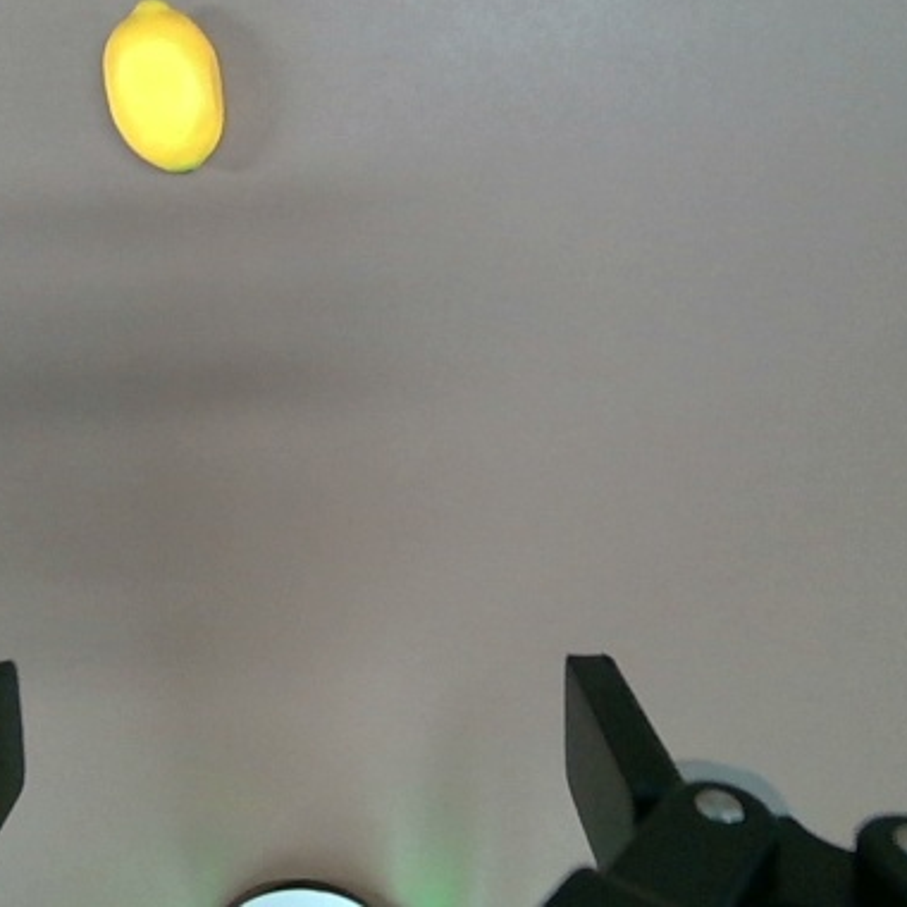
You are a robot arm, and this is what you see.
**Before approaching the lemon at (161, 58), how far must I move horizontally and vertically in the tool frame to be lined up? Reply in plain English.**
Aligning the claw with the lemon at (161, 58) in the gripper frame takes 3.4 inches to the left and 6.6 inches up.

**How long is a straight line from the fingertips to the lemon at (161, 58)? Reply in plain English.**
Measured at the fingertips, my distance to the lemon at (161, 58) is 15.1 inches.

